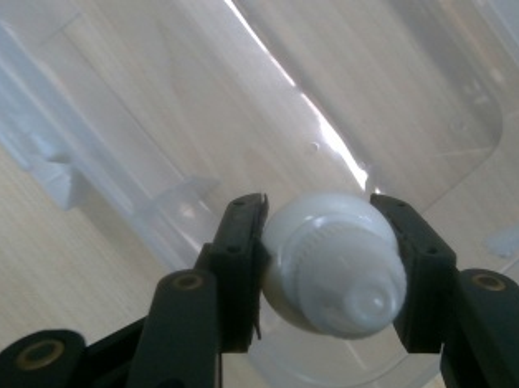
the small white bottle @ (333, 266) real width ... 3.0 cm
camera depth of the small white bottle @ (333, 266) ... 7.1 cm
